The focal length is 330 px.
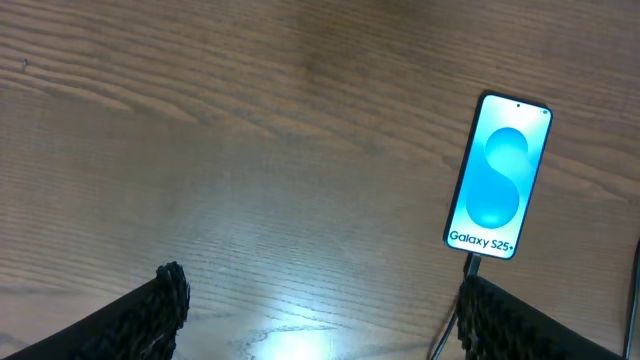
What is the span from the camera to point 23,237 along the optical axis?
0.997ft

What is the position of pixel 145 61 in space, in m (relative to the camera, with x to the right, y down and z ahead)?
(-0.163, -0.110, 0.297)

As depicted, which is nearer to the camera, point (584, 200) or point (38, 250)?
point (38, 250)

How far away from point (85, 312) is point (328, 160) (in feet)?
0.920

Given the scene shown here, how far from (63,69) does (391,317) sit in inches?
15.53

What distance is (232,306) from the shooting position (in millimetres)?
324

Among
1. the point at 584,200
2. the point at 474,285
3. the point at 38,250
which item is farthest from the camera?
the point at 584,200

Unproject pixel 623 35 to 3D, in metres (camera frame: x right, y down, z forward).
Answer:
(0.304, -0.147, 0.326)

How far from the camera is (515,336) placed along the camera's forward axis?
7.0cm

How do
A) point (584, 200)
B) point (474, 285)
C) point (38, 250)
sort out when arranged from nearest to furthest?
point (474, 285) < point (38, 250) < point (584, 200)

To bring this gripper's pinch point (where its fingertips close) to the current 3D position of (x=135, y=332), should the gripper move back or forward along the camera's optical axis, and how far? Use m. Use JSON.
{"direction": "back", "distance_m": 0.020}

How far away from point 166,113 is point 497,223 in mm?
339

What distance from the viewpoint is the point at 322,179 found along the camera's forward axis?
31.8cm

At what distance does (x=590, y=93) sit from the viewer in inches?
12.95

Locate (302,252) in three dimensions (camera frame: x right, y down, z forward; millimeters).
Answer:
(-20, 71, 323)

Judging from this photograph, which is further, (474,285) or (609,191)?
(609,191)

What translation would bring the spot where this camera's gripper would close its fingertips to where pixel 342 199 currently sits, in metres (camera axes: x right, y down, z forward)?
(0.021, -0.015, 0.226)

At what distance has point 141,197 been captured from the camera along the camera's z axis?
0.308 m

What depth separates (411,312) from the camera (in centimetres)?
33.7

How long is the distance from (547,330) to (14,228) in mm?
411

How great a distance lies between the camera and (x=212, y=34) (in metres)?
0.299

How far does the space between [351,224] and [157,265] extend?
19.4 centimetres

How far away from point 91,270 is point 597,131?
52.7 cm

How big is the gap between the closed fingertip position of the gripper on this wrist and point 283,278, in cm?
24.1

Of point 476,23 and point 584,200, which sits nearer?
point 476,23

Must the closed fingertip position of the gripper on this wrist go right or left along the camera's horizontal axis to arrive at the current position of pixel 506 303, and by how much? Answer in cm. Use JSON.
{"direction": "right", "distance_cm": 4.3}

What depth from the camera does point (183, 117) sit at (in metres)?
0.304
